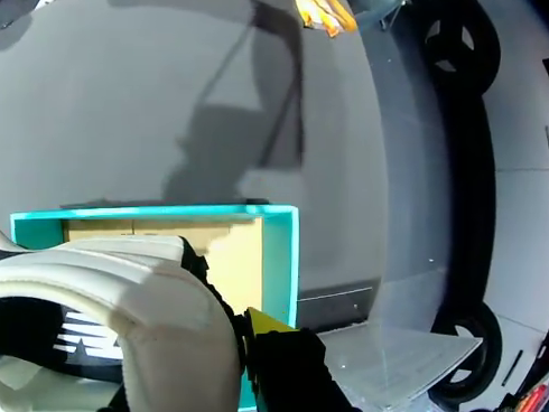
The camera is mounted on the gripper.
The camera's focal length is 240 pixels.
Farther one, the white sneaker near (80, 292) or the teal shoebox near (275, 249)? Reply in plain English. Between the white sneaker near (80, 292) and the teal shoebox near (275, 249), the object deeper in the scene is the teal shoebox.
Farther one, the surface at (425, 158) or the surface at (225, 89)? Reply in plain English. Between the surface at (425, 158) and the surface at (225, 89), the object deeper in the scene is the surface at (425, 158).
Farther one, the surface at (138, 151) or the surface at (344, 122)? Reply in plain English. Between the surface at (138, 151) and the surface at (344, 122), the object deeper in the scene is the surface at (344, 122).
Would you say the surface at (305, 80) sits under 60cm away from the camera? yep
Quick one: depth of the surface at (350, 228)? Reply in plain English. Looking through the camera, the surface at (350, 228) is about 44.9cm away.
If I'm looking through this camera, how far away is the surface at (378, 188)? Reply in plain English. The image puts the surface at (378, 188) at a depth of 47.0cm.
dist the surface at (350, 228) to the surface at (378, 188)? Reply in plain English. The surface at (350, 228) and the surface at (378, 188) are 11.1cm apart.
